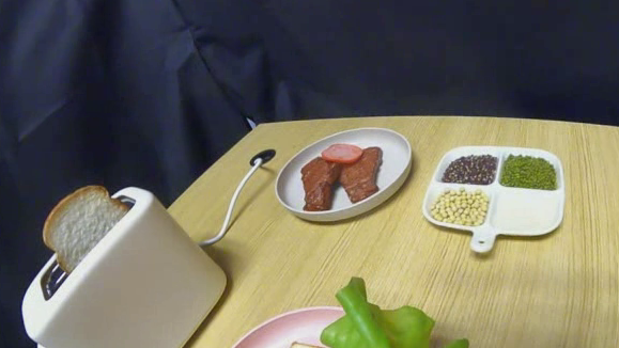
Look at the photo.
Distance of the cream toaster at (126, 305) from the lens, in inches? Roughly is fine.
12 in
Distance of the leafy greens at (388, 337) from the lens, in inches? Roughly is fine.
6 in
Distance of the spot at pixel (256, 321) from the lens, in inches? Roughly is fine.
14 in
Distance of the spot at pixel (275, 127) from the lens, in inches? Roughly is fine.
33 in
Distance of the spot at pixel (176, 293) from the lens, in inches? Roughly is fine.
14 in
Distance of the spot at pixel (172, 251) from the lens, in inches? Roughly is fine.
14 in
